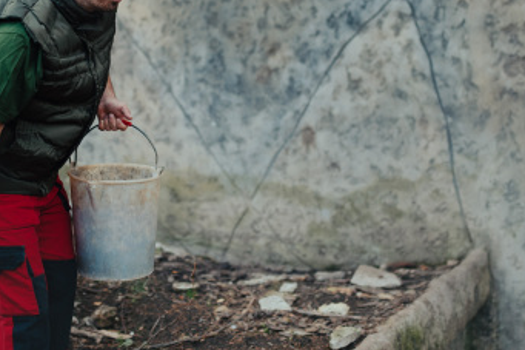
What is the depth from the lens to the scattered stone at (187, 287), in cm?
417.6
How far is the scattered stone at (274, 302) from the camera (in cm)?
388.7
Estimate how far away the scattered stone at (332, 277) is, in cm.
418.8
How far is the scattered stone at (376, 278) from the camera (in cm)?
403.5
